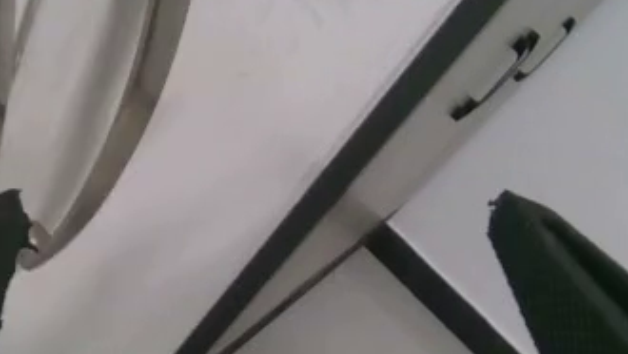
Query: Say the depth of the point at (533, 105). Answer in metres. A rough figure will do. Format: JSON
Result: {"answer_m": 1.09}
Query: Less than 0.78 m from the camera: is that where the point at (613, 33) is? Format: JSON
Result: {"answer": false}
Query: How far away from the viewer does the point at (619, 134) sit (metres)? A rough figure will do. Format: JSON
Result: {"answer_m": 1.05}
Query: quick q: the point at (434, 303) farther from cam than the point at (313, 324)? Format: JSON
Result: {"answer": true}
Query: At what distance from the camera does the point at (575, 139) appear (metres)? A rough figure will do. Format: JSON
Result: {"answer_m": 1.08}
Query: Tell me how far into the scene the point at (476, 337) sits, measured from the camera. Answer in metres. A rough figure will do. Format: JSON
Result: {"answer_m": 1.22}
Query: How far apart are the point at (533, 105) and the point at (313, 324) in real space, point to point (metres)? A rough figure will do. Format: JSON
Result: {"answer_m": 0.51}
